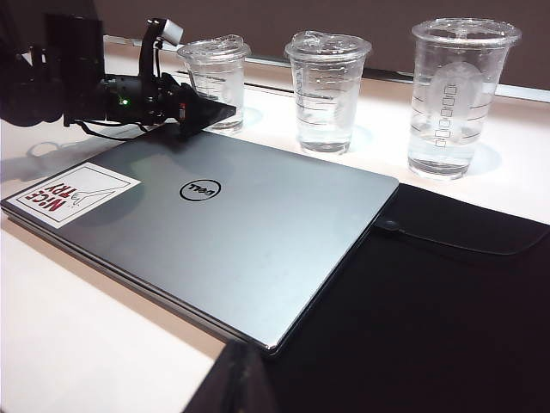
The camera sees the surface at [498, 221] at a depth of 34.3 cm.
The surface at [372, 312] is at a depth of 26.4 cm.
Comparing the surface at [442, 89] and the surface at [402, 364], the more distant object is the surface at [442, 89].
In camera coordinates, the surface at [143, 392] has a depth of 23.0 cm.
